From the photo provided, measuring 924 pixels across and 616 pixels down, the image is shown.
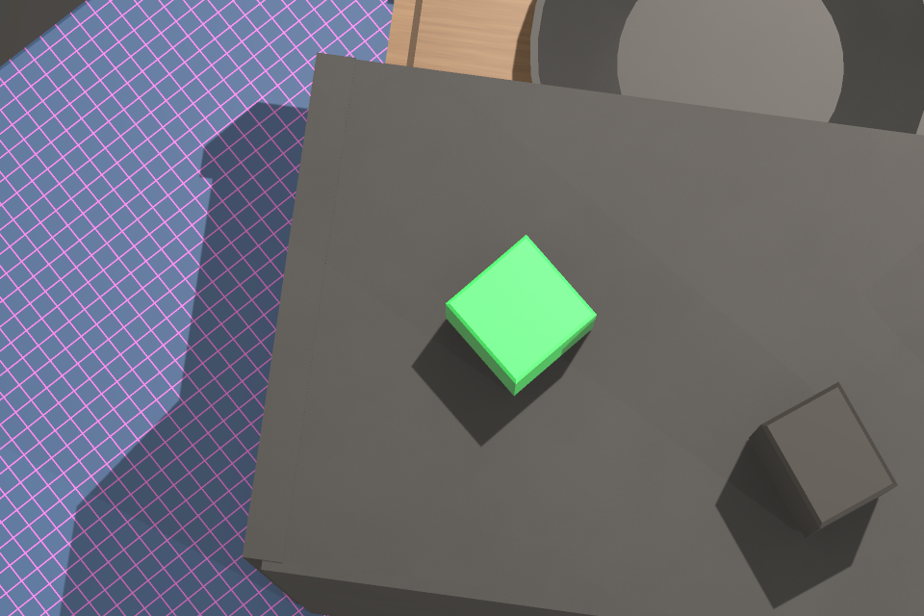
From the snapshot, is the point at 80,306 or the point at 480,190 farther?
the point at 80,306

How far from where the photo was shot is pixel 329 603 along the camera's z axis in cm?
126.6

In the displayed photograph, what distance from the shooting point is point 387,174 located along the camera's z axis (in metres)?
1.085

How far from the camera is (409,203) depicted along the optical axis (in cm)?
108.3

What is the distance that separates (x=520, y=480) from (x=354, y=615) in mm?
313

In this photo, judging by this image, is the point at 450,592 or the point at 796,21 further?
the point at 796,21

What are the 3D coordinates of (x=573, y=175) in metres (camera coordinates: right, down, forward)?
(0.040, -0.048, 1.085)

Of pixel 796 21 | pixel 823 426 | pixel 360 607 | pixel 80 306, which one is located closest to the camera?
pixel 823 426

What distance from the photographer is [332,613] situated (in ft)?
4.519

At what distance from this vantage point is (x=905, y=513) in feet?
3.500

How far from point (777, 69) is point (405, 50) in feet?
0.500

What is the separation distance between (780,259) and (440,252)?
0.404 feet

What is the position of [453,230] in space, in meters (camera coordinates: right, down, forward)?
(-0.003, -0.028, 1.082)

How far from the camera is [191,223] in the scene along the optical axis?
4.717 ft

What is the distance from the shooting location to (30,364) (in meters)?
1.428

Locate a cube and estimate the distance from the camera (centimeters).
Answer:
(520,315), 104.0 centimeters

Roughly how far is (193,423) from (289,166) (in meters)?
0.132

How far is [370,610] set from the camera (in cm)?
128.8
